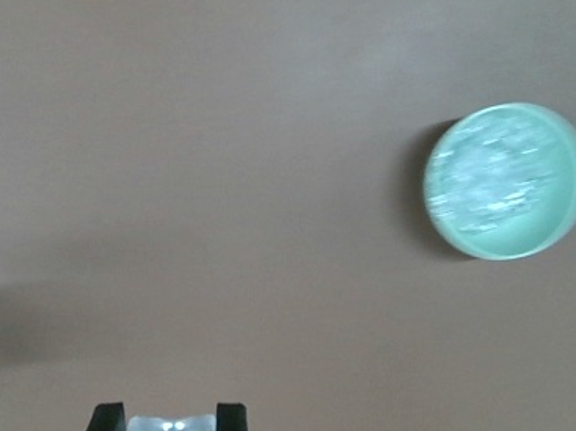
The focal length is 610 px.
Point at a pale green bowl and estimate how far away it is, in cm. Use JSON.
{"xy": [535, 229], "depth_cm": 54.0}
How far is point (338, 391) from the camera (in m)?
0.602
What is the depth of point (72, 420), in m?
0.608
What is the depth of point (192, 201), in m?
0.580
